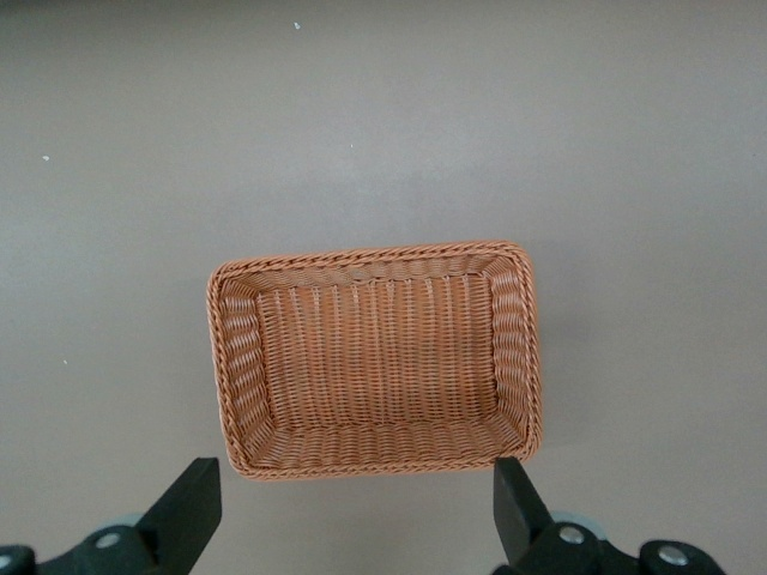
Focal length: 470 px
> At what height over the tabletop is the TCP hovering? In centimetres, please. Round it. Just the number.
38
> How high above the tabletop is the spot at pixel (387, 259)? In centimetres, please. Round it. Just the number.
6
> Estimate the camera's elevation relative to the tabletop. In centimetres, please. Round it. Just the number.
54
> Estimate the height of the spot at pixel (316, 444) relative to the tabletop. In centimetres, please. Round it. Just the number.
3
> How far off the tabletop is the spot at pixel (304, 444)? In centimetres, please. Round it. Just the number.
3
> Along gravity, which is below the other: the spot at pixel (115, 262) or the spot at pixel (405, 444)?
spot at pixel (115, 262)
